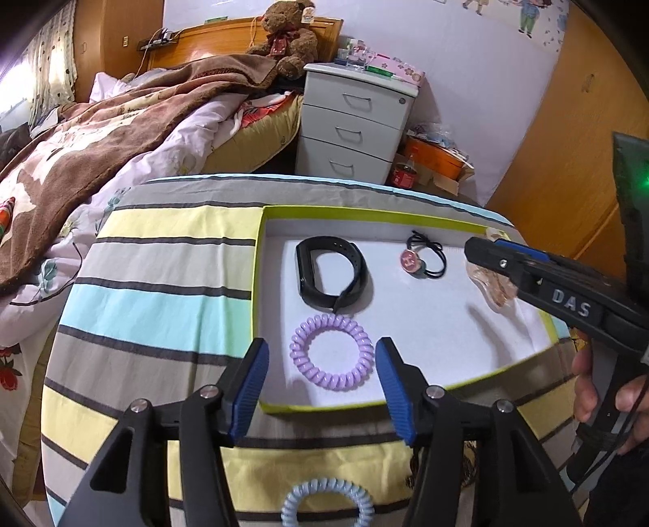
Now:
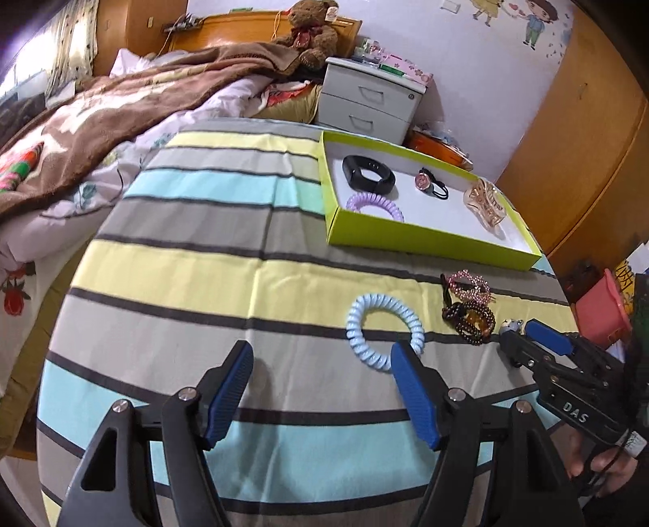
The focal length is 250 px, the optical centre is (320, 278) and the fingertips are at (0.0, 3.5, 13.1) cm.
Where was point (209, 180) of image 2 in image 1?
[131, 306]
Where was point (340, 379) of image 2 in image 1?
out of view
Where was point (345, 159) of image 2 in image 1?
[298, 247]
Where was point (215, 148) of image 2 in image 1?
[143, 240]
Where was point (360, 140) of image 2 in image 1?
[319, 210]
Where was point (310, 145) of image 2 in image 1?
[257, 218]
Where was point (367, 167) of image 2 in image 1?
[332, 249]
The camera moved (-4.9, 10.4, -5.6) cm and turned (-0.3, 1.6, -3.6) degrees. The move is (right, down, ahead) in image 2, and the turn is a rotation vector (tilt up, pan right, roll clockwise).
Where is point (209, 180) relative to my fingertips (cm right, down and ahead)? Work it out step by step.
Same point in image 1: (131, 306)
Lens distortion: too large to triangulate
Depth by eye ~ 20.5 cm
Right of the camera ~ -10.5 cm
Down from the camera ~ -9.3 cm
Offset = (right, down, depth) - fingertips = (-10.5, -9.3, 20.5) - (0.0, 3.5, 13.1) = (-10.5, -12.8, 7.4) cm
If I closed now, would that point be between the fingertips? no
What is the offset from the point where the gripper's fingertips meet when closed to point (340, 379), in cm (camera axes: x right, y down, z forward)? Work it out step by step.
Same point in image 1: out of view, so can't triangulate
Depth by eye ~ 13.1 cm
Right of the camera ~ 1.1 cm
Down from the camera ~ 5.6 cm
Offset = (right, down, depth) - fingertips = (1.1, 5.6, 13.1) - (0.0, 3.5, 13.1) = (1.1, 2.1, 0.0) cm
If I closed now, would that point be between the fingertips? no
